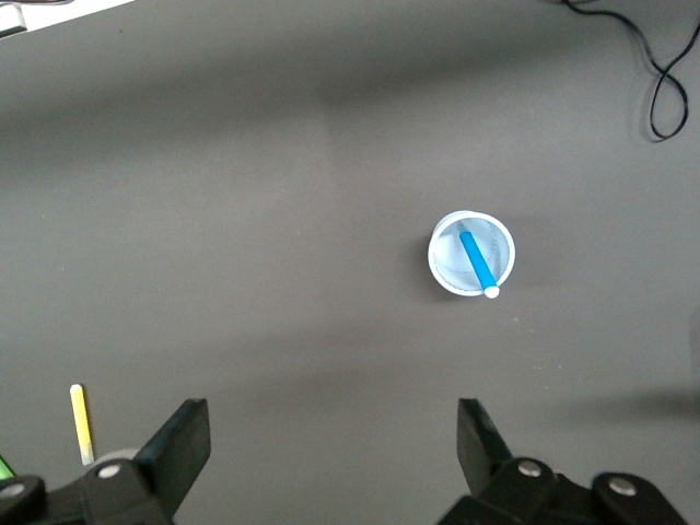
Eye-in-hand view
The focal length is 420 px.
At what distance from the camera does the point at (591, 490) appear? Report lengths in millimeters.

102 millimeters

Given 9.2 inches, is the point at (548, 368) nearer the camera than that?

no

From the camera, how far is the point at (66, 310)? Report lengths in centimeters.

64.6 centimeters

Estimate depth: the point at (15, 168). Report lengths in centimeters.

62.1 centimeters

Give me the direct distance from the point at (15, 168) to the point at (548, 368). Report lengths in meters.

0.808 meters

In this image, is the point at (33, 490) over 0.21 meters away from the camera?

no

